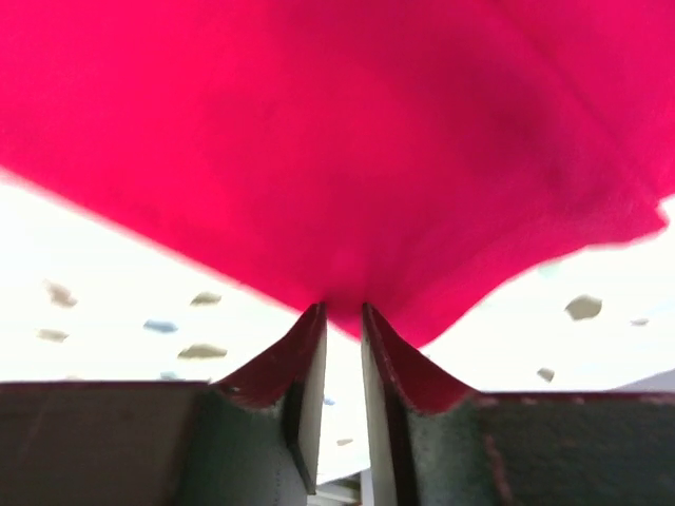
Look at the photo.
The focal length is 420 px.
Question: Which is farther from the spot the photo was taken from, the spot at (463, 101) or the spot at (243, 382)? Reply in plain English.
Answer: The spot at (463, 101) lies farther out.

Question: Measure how much further back the spot at (616, 255) is relative to the spot at (505, 140). Answer in centimeters. Reply in plain English.
Answer: About 3.4 centimeters.

Question: The spot at (488, 124) is how far from the camera? Answer in centimeters. Reply in plain English.
Answer: 10.8 centimeters from the camera.

Question: From where this photo was taken, how far away is the spot at (537, 276)? Answer in centimeters. Reply in plain English.
Answer: It's about 15.4 centimeters away.

Question: What is the distance between the camera and the spot at (185, 215)? Answer in centimeters. Reply in plain English.
Answer: Estimated at 13.2 centimeters.

Question: How far apart, point to point, are the spot at (185, 215) and the spot at (463, 101)? Answer in centimeters. Reply in plain English.
Answer: It's about 8.9 centimeters.

